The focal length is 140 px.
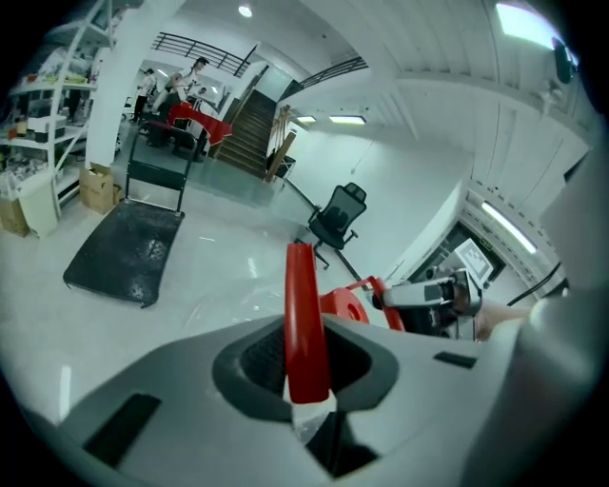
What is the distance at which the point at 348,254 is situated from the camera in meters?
2.664

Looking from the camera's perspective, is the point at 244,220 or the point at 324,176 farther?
the point at 324,176

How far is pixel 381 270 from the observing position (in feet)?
7.036

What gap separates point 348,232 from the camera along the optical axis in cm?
276.0

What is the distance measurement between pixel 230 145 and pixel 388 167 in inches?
136.85

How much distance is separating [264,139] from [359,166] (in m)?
2.879

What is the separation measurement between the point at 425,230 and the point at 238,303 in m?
2.559

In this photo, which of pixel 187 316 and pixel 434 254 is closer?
pixel 187 316

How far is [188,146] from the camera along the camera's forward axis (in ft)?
7.034

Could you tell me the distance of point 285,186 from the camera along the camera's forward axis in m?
4.011

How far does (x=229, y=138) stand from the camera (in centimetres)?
282.0

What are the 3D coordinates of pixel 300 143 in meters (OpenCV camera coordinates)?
(-0.087, -3.684, 4.654)

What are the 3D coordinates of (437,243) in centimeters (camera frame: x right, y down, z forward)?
(373.1, 1.8, 313.3)

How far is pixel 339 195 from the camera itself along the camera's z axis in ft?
6.282

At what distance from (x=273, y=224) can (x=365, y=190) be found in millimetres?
1925

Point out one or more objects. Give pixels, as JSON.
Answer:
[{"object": "cart", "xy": [125, 250]}]

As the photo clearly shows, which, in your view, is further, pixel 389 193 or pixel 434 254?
pixel 434 254

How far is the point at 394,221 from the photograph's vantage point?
2.096 meters
